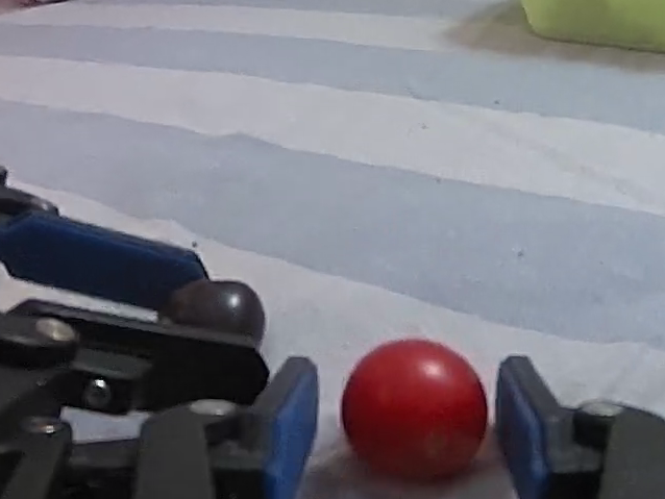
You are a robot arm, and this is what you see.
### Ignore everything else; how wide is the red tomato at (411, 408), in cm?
2.7

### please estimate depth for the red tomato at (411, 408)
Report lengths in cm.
13.5

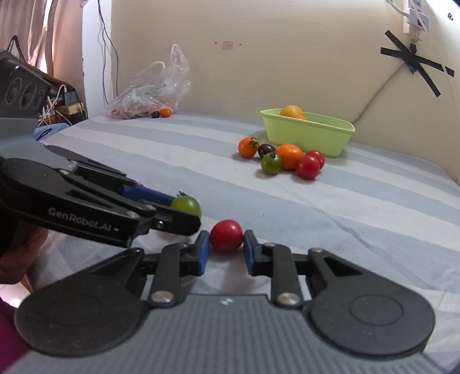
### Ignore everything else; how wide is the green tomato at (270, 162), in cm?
2.6

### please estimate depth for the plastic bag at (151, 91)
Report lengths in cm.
57.8

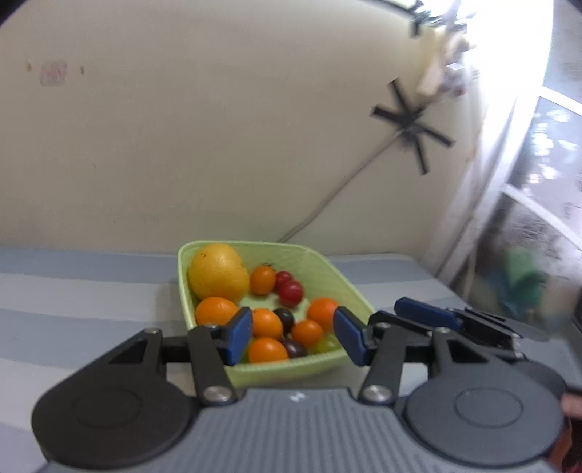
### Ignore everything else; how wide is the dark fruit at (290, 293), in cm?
2.8

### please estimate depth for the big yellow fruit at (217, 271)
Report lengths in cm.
24.2

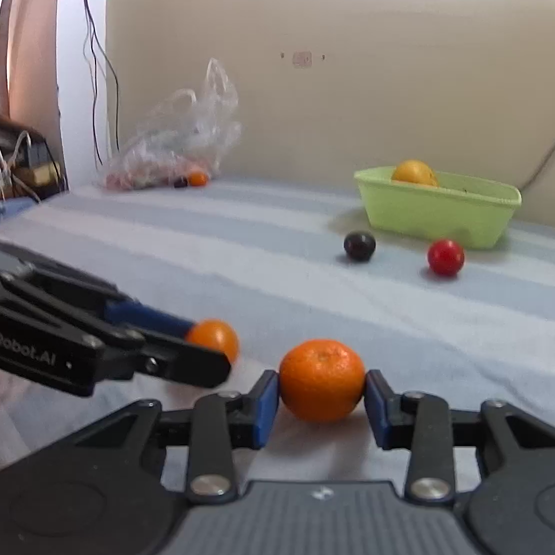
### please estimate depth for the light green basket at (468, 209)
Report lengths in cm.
31.5

